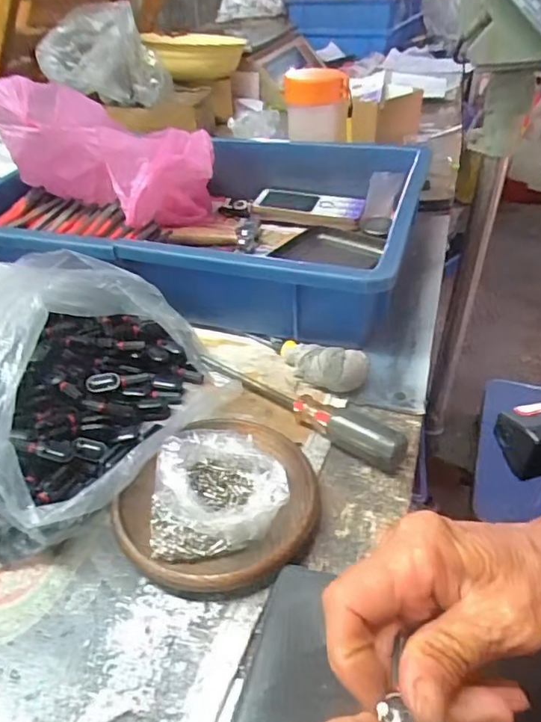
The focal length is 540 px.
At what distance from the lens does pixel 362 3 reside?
1.33 meters

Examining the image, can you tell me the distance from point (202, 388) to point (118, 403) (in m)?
0.06

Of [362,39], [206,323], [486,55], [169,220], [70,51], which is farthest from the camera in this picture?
[362,39]

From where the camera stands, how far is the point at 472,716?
196mm

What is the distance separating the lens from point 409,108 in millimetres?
809

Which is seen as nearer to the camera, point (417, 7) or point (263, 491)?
point (263, 491)

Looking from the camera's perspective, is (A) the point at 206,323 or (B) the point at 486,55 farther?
(B) the point at 486,55

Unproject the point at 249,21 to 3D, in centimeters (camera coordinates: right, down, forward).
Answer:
(-5.5, -87.3, 141.4)

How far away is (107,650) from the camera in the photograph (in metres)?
0.26

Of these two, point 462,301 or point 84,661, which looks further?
point 462,301

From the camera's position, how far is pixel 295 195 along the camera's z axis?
637mm

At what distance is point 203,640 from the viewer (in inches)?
10.15

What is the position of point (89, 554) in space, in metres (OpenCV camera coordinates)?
(-0.102, 0.108, 0.299)

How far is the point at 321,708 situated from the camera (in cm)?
22.7

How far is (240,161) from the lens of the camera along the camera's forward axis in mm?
621

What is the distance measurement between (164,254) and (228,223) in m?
0.22

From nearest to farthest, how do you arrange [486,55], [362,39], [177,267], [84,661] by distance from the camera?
[84,661] → [177,267] → [486,55] → [362,39]

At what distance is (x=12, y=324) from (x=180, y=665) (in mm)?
213

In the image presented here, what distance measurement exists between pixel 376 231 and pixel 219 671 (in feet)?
1.39

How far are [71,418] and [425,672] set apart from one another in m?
0.25

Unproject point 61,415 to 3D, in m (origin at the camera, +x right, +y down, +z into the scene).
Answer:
(-0.136, 0.035, 0.348)

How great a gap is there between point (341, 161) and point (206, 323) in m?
0.27

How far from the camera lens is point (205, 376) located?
0.41m
